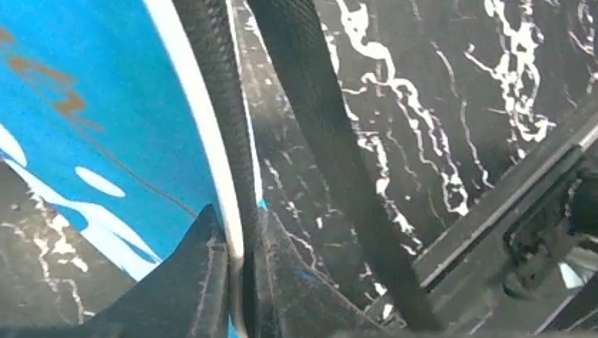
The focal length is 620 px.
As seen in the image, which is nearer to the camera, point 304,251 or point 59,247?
point 59,247

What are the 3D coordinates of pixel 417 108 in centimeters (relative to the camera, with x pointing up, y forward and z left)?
(4.9, 50.7, -9.4)

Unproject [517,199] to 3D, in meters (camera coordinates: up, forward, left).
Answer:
(-0.028, 0.589, -0.199)

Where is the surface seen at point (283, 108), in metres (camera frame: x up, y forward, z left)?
(0.043, 0.438, 0.011)

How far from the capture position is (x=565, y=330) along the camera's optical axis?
236mm

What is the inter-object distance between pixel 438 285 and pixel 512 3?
253mm

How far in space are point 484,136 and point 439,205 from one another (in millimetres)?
74

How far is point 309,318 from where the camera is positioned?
84 millimetres

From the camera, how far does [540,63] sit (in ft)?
1.903

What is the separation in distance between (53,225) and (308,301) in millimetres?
312

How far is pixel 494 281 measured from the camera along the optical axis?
0.589 m

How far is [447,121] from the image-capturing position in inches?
20.71

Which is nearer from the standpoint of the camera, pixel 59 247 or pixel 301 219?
pixel 59 247

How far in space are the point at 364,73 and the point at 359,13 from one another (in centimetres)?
4.5

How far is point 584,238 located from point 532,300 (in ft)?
0.251

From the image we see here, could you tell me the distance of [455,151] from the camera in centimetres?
53.6

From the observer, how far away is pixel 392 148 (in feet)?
1.636

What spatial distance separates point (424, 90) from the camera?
50.8cm

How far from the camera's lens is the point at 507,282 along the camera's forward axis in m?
0.595

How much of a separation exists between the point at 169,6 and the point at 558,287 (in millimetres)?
620
